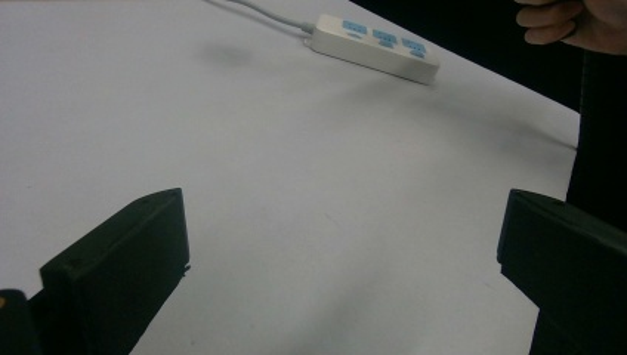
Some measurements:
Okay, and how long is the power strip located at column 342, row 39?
about 0.164 m

